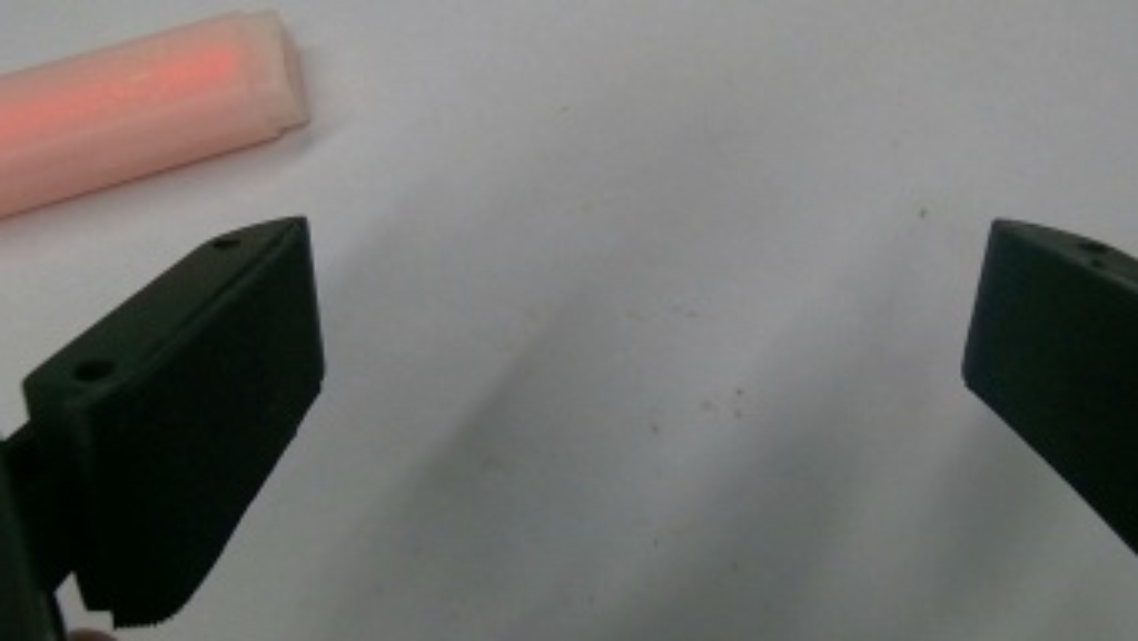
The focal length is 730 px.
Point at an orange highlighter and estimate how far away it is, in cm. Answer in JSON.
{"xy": [68, 128], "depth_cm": 13.5}
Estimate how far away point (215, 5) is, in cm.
16.3
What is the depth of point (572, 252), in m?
0.135
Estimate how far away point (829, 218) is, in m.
0.134
